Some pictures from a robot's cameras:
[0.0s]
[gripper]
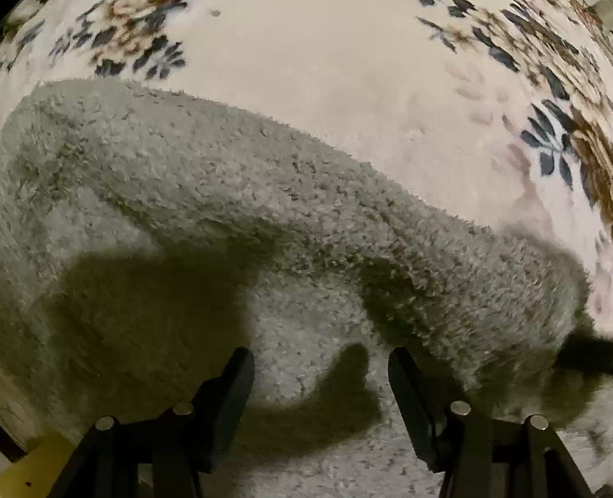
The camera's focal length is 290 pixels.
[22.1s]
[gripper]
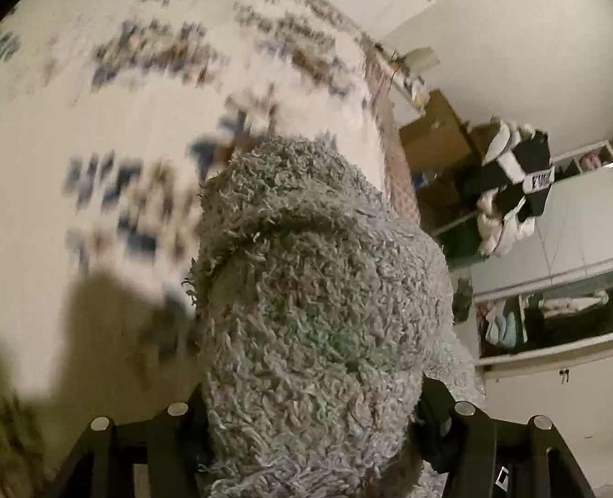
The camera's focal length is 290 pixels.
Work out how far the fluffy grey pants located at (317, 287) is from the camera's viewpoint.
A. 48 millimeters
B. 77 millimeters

B

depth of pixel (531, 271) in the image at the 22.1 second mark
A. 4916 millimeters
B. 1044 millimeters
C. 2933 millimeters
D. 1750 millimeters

D

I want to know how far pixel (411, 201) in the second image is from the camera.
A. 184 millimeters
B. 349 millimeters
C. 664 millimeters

C

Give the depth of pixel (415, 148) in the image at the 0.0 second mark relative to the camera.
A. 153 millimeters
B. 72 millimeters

A

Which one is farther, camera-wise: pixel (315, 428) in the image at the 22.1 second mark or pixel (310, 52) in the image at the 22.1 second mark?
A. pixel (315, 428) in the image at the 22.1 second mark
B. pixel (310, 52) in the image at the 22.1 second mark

B

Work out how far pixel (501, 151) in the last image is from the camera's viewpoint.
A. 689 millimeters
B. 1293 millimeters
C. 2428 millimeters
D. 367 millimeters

B

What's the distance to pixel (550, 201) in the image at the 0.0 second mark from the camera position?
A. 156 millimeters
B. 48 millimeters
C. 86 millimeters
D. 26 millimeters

A

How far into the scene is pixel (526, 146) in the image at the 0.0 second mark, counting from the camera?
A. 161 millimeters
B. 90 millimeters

A

